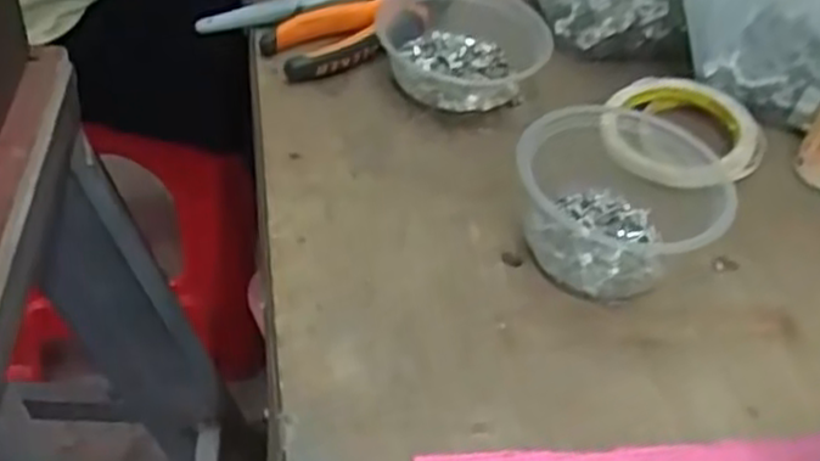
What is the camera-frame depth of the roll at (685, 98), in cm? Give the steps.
Edges: (628, 84), (761, 162)
True span parallel to the image plane ≈ 10.1 cm
Span in the image = sqrt((761 - 628)^2 + (162 - 84)^2) = 154 px
Focal length ≈ 890 px
Depth = focal length * true span / span in the image = 890 * 10.1 / 154 = 58.4 cm
